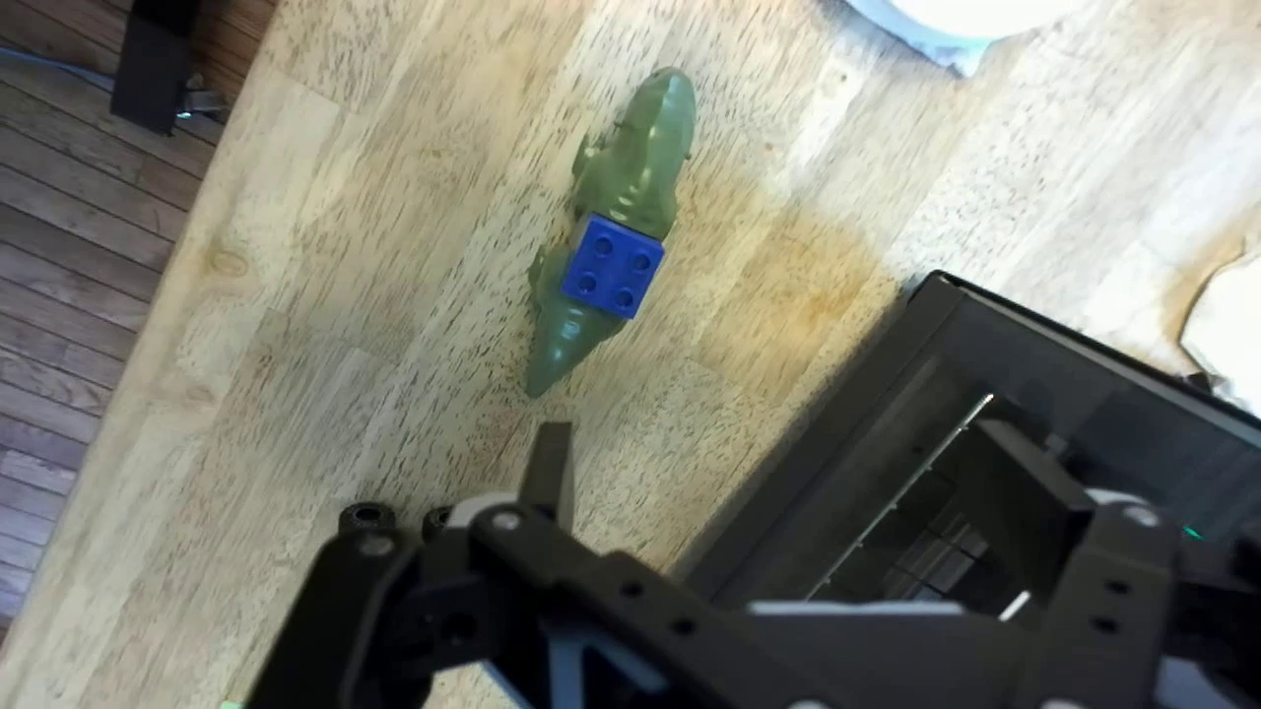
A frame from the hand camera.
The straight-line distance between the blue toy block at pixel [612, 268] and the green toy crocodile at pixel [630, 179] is 3.8 centimeters.
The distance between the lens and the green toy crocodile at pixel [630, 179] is 29.7 centimeters.
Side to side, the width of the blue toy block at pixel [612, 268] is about 3.2 centimeters.
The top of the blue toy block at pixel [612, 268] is 7.4 centimeters above the table.
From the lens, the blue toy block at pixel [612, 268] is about 29.2 centimeters away.
